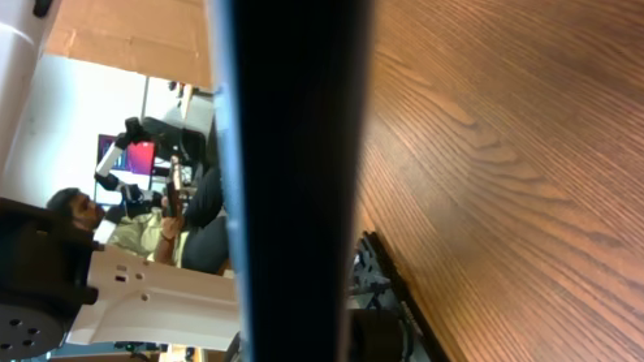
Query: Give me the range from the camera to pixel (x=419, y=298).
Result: 49.3 cm.
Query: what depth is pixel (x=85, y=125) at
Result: 345.8 cm.
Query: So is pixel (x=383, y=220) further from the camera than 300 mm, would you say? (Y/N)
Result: Y.
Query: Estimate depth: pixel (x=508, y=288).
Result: 39.2 cm.
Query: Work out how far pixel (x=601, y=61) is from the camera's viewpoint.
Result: 35.0 cm.
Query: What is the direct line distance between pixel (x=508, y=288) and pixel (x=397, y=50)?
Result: 36.0 cm.
